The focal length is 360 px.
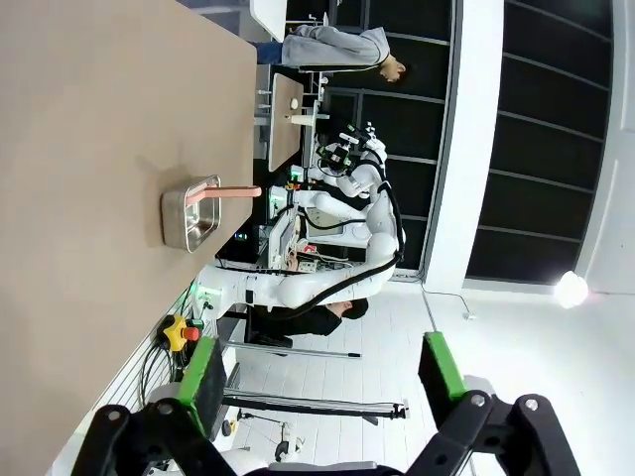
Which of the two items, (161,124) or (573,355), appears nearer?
(161,124)

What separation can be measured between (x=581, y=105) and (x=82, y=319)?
5.795 meters

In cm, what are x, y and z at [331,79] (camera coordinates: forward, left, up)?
(442.3, -21.1, 217.0)

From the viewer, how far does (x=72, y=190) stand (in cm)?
37.0

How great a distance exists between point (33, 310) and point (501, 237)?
18.205ft

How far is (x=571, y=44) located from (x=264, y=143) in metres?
4.691

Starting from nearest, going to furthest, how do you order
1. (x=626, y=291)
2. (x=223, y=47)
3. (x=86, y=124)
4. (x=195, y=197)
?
1. (x=86, y=124)
2. (x=195, y=197)
3. (x=223, y=47)
4. (x=626, y=291)

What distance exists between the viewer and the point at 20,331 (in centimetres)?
28.7

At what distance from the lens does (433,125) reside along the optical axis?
176.96 inches

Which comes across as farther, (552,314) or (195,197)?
(552,314)

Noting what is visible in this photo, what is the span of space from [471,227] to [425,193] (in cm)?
82.4

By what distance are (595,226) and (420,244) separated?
9.564ft

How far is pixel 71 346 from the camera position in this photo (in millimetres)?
380

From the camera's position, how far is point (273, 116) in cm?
194.9

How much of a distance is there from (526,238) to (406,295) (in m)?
2.108

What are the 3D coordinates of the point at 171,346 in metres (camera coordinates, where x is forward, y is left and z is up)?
(0.920, 0.403, -0.286)

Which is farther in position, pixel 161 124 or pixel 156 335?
pixel 156 335

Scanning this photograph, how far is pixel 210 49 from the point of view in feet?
2.343

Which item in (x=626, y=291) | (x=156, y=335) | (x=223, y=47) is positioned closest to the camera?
(x=223, y=47)

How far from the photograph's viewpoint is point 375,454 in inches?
100.00

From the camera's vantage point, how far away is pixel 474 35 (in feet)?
12.082

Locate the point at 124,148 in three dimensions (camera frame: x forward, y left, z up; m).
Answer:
(0.470, 0.284, 0.142)

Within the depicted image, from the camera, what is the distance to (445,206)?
15.312 feet
